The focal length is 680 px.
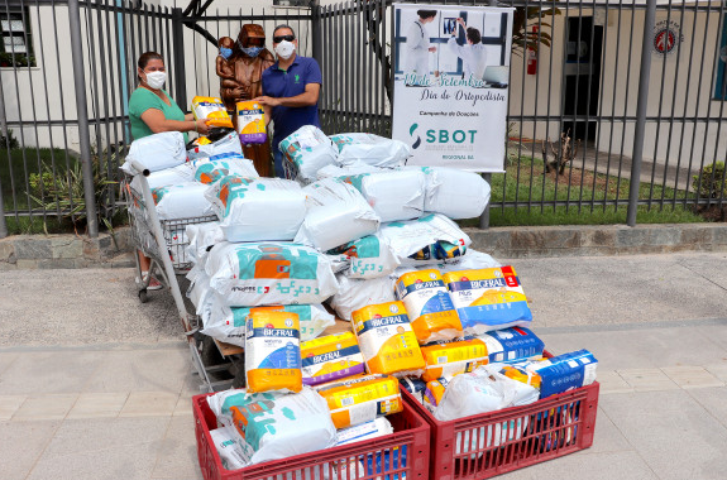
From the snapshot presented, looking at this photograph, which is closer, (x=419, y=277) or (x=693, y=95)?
(x=419, y=277)

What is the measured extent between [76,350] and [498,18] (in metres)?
4.22

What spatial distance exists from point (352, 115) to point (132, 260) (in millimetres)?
2530

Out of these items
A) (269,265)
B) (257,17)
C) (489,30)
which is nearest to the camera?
(269,265)

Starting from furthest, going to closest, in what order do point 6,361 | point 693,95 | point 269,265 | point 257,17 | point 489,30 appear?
point 693,95 → point 257,17 → point 489,30 → point 6,361 → point 269,265

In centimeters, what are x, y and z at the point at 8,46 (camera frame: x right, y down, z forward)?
(-591, -323, 1127)

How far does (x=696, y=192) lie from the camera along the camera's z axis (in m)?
7.23

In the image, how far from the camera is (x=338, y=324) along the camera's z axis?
3.51m

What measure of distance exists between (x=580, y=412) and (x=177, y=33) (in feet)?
20.4

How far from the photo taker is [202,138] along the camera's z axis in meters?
5.20

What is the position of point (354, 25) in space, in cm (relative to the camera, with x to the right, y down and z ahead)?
(-8, -202, 640)

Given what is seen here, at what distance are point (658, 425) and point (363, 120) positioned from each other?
405cm

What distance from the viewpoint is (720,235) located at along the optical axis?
6.64m

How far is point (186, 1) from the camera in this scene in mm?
12784

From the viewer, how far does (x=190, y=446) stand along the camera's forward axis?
326 cm

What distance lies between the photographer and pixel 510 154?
1029 centimetres

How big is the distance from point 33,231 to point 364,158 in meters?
3.48

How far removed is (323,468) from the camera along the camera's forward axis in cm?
262

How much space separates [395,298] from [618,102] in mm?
8812

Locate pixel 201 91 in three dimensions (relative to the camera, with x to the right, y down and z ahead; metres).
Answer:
(-2.82, -2.59, 11.83)

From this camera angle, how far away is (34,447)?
324 centimetres

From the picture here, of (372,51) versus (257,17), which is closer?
(372,51)

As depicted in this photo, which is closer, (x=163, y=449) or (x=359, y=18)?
(x=163, y=449)
